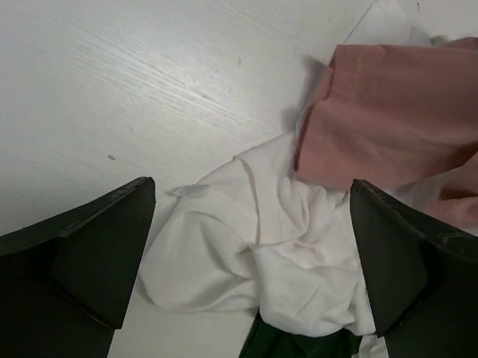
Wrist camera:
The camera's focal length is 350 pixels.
**Question:** How far must the fingertips go to be at the white cloth at (253, 237)?
(A) 21 cm (B) 35 cm
**Answer:** (A) 21 cm

**Question:** teleop check: sideways distance from claw to the green cloth at (266, 342)? No need to be exact.
**Answer:** 1 cm right

**Question:** Depth to the green cloth at (266, 342), please.
(A) 113 cm (B) 53 cm (C) 37 cm (D) 78 cm
**Answer:** (C) 37 cm

